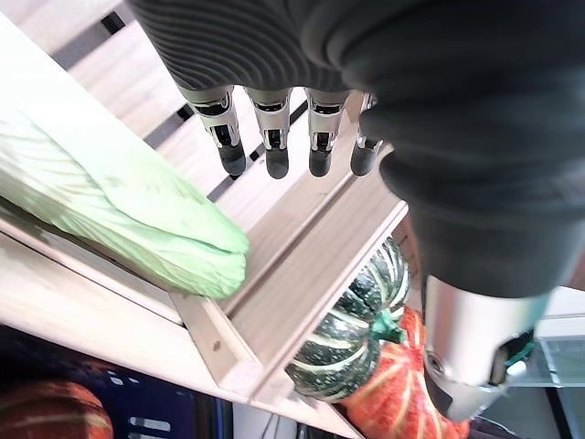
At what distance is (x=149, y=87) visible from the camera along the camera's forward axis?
22.7 cm

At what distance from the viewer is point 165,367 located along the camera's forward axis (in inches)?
6.89

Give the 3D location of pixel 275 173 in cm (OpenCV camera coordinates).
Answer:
(-1.4, -3.8, 17.4)

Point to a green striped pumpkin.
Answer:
[356,338]

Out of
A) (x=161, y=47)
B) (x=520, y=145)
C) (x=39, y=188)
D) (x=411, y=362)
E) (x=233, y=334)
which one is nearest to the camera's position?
(x=520, y=145)

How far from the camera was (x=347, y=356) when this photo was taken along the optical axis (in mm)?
300

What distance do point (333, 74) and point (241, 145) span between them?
3.26 inches

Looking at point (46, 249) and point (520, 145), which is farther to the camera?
point (46, 249)

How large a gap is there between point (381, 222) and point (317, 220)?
2.60 inches

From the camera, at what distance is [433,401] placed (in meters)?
0.074

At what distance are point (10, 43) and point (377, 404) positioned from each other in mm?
491

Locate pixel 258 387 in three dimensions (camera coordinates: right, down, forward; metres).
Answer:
(-0.031, 0.118, 0.225)

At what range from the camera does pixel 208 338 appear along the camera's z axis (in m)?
0.219

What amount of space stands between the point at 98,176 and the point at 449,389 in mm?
185

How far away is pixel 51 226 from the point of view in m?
0.173

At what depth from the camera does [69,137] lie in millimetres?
148

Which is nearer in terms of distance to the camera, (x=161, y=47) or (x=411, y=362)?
(x=161, y=47)

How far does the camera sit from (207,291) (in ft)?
0.787
